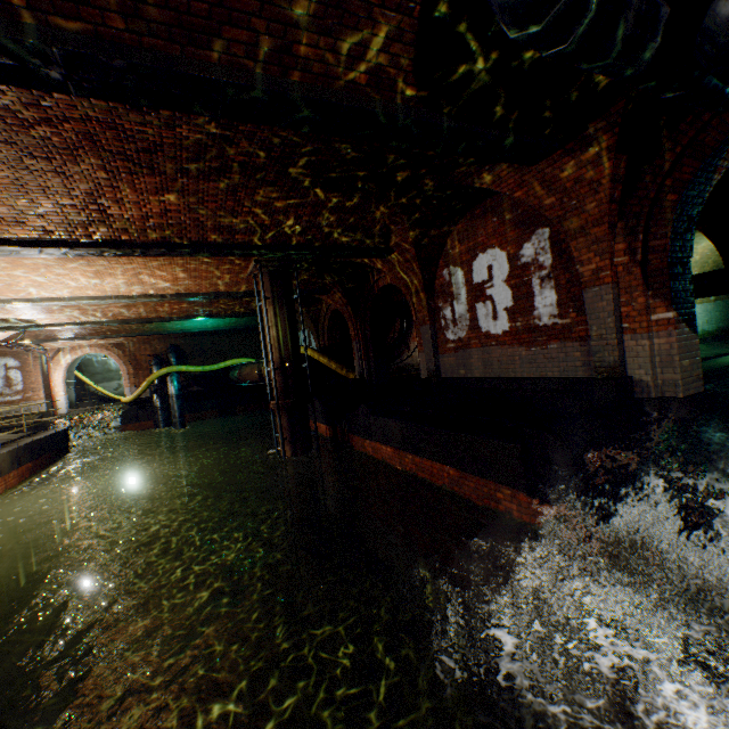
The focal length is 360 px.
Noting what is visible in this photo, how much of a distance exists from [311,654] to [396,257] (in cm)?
1012

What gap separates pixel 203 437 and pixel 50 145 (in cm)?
2162

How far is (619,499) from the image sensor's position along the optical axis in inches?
161

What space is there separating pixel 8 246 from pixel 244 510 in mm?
14633

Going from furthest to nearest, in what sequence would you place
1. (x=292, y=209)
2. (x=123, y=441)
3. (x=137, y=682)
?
(x=123, y=441) > (x=137, y=682) > (x=292, y=209)

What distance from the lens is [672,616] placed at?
398 centimetres

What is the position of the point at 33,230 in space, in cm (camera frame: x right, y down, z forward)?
(-587, -237, 646)

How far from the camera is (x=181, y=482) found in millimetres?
20781

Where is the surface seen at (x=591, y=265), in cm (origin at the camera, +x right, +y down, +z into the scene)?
(381, -165, 611)

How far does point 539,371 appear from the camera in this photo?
24.8 feet

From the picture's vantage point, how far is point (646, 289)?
18.6ft

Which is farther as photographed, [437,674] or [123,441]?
[123,441]

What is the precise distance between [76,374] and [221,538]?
23875mm

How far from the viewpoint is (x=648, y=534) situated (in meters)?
3.85

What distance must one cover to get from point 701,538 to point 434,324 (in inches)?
299

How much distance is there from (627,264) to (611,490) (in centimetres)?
366

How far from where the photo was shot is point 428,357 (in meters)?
10.7

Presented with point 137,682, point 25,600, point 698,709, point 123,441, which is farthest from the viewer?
point 123,441

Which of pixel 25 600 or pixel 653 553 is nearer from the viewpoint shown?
pixel 653 553

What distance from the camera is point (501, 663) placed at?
632 cm

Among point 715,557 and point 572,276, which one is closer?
point 715,557

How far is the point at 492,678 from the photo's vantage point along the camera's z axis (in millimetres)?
6328

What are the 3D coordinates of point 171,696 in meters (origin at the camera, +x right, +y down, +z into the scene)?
(-4.16, 7.16, 7.86)
